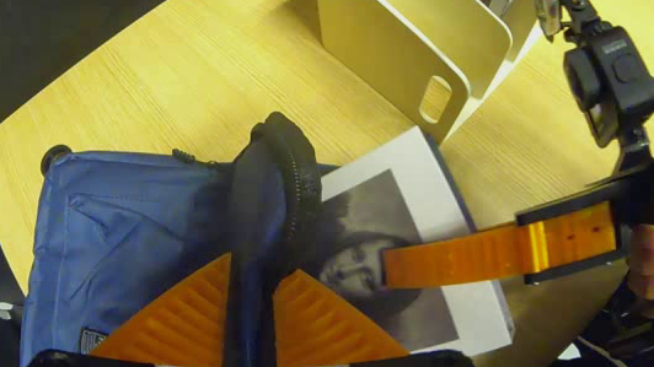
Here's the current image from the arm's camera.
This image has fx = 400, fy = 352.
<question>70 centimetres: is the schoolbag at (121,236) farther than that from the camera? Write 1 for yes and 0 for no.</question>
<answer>0</answer>
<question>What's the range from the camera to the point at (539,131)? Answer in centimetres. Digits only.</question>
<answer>48.0</answer>
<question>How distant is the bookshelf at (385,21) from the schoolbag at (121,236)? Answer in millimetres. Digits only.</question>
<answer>350</answer>
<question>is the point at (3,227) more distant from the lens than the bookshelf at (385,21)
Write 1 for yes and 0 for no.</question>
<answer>1</answer>
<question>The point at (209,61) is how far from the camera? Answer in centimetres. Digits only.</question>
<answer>51.6</answer>
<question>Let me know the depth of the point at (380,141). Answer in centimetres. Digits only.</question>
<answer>47.6</answer>
